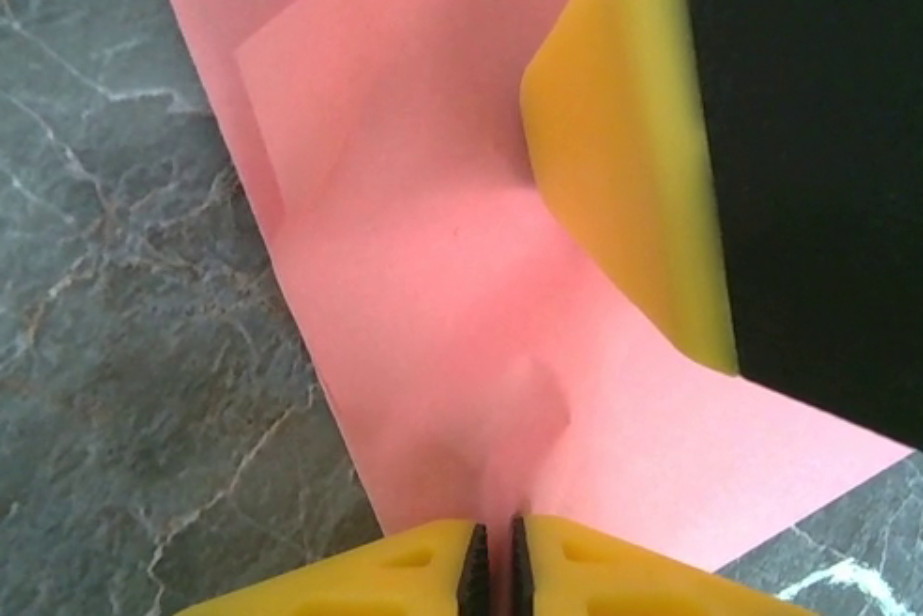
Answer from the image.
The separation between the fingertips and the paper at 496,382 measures 22mm.
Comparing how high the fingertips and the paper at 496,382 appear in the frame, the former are lower.
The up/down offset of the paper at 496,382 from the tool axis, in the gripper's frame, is 21mm up.
